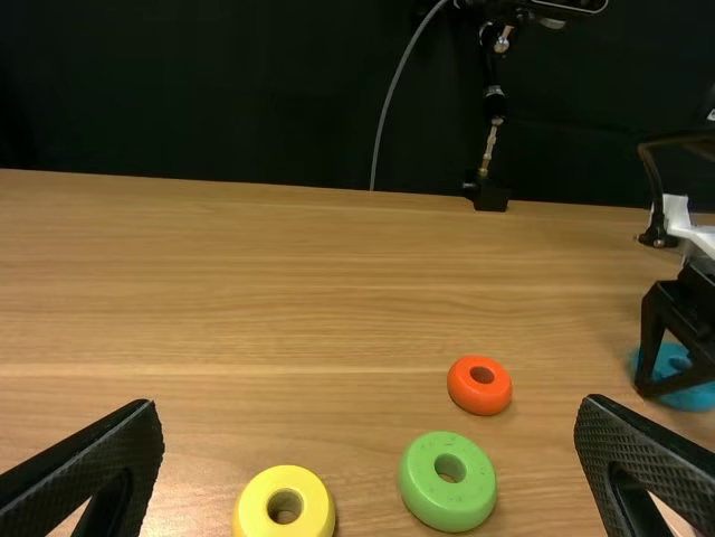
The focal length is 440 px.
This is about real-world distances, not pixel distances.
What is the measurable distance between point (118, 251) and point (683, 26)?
82.3cm

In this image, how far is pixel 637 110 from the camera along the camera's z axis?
27.71 inches

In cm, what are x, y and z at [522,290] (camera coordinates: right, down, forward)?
(16.0, 2.4, 43.4)

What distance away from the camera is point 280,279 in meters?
0.404

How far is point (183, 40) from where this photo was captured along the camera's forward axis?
555mm

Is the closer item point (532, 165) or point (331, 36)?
point (331, 36)

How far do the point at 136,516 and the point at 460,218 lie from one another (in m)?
0.538

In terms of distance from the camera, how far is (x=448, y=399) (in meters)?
0.299

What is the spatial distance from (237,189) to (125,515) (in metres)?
0.536

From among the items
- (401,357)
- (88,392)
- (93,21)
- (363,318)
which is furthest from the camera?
(93,21)

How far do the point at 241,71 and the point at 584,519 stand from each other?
1.965 feet

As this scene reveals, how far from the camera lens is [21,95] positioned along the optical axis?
22.17 inches

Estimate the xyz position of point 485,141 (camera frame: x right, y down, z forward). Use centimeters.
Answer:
(17.6, -17.7, 62.0)

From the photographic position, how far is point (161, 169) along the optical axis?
63.3 centimetres

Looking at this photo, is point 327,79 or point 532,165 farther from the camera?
point 532,165

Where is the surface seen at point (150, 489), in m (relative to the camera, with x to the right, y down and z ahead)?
(-0.038, 0.040, 0.077)

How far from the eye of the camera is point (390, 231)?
1.698 feet

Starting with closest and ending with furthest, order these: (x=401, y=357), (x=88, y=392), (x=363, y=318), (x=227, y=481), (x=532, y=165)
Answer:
(x=227, y=481) < (x=88, y=392) < (x=401, y=357) < (x=363, y=318) < (x=532, y=165)

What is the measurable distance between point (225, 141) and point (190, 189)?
0.107 m

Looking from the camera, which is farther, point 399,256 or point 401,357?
point 399,256

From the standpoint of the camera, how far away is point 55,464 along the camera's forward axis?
6.2 cm

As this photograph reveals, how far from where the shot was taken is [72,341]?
305 mm

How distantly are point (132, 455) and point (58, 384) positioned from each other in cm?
25.8
